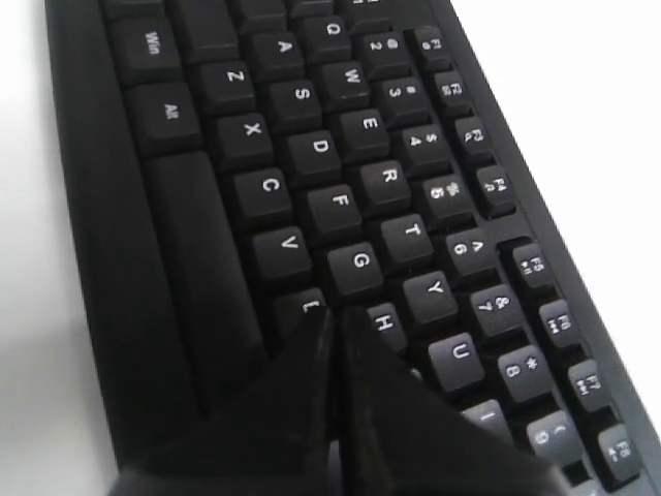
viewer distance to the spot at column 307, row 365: 8.6 centimeters.
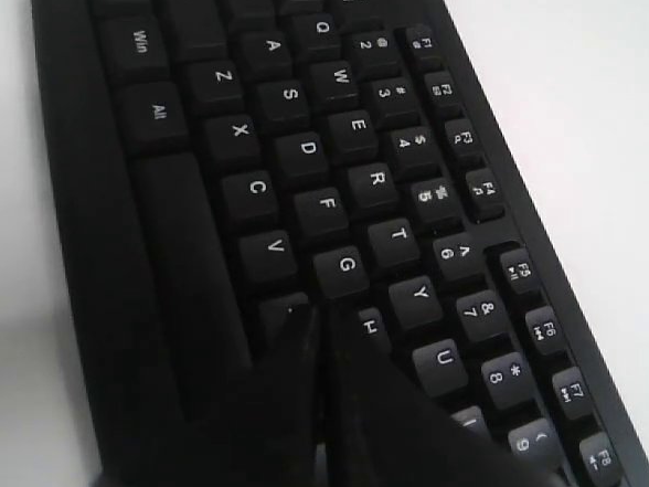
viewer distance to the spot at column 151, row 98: 15.8 centimeters.
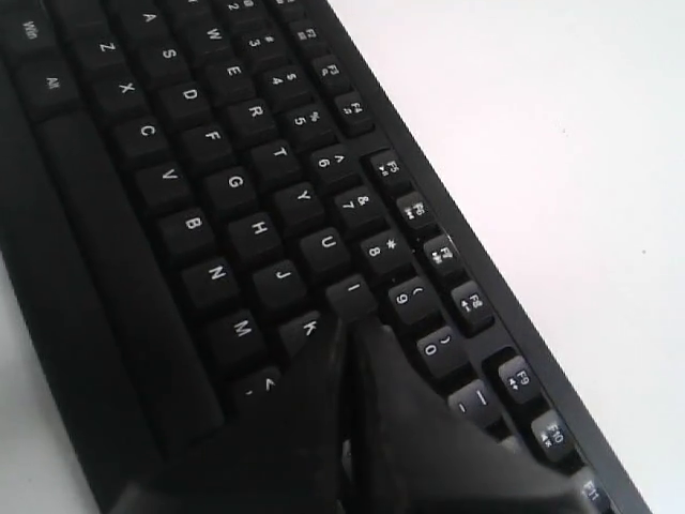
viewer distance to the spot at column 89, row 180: 17.1 centimeters.
